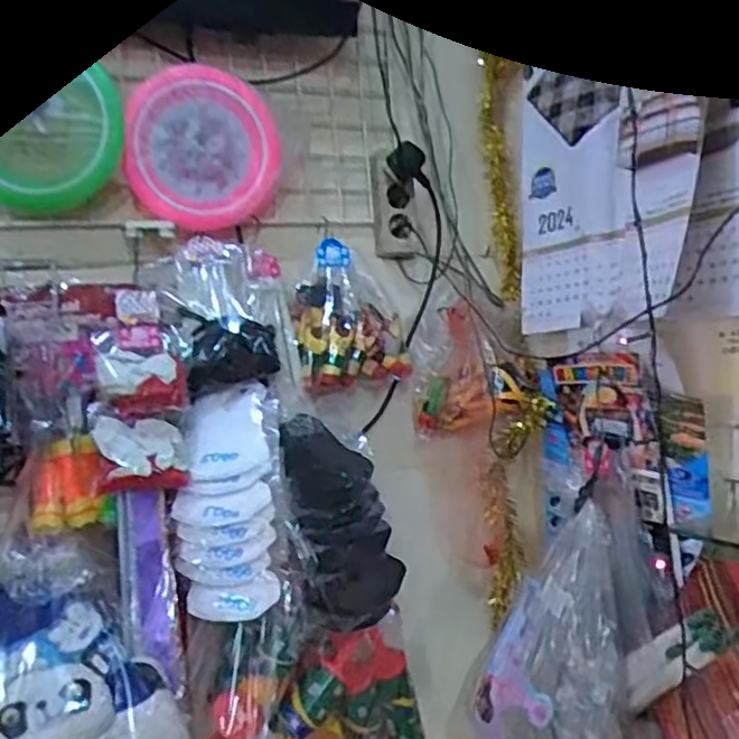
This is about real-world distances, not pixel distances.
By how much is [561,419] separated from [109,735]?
70.0 centimetres

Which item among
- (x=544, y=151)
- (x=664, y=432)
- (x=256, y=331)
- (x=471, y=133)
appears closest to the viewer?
(x=664, y=432)

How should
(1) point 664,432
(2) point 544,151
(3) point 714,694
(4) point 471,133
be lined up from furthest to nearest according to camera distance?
(4) point 471,133 → (2) point 544,151 → (1) point 664,432 → (3) point 714,694

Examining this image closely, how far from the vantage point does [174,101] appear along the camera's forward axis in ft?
3.200

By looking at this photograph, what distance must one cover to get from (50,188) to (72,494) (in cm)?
36.8

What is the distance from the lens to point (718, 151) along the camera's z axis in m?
0.814

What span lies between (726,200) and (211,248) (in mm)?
647

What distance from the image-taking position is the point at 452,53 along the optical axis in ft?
3.919

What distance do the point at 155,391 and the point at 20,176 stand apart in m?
0.304

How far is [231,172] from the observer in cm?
101.0

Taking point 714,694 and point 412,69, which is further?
point 412,69

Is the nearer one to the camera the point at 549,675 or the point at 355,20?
the point at 549,675

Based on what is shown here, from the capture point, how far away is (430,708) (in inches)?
44.46

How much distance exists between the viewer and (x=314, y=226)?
1083 millimetres

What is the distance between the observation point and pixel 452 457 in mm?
1123

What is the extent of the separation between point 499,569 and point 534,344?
1.172 feet

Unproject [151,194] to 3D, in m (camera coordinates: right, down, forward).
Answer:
(-0.287, -0.231, 0.969)

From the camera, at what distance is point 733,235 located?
31.92 inches

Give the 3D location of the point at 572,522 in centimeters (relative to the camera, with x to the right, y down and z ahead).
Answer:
(26.4, 19.9, 95.7)

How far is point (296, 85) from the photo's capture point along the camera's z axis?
42.56 inches

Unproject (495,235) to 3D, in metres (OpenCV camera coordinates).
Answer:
(0.203, -0.216, 1.185)

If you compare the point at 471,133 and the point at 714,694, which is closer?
the point at 714,694

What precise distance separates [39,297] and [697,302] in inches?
31.49
